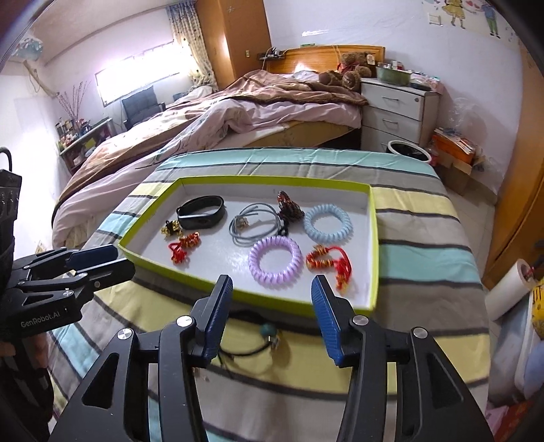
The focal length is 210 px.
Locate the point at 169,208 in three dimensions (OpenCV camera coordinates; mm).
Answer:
(-153, -29, 290)

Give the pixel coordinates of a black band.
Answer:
(201, 211)

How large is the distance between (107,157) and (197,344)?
1.122m

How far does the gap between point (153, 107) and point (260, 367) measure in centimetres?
277.3

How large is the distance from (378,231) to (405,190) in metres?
0.098

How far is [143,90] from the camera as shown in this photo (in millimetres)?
1802

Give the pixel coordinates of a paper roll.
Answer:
(509, 289)

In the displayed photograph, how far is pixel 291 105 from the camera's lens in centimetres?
89.6

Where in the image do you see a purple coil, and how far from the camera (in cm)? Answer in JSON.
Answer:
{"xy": [275, 262], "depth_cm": 20.1}

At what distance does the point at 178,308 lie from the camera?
0.587 feet

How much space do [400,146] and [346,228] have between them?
1009 mm

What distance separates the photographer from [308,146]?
3.310 ft

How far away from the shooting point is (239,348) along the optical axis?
147 mm

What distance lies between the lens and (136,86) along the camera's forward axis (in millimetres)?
1832

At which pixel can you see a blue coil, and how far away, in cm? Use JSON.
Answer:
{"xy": [325, 221], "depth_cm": 22.9}

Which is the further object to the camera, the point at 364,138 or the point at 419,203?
the point at 364,138

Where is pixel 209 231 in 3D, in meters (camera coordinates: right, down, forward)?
(-0.074, 0.004, 0.246)

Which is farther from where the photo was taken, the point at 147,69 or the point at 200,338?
the point at 147,69

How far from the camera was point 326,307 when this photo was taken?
8.7 centimetres

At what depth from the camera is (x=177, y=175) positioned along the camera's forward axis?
0.382 m

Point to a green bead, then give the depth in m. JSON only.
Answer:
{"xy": [265, 335], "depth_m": 0.145}

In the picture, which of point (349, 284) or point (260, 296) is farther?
point (349, 284)

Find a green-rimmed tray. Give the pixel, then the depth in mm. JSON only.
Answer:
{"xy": [373, 238], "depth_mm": 172}
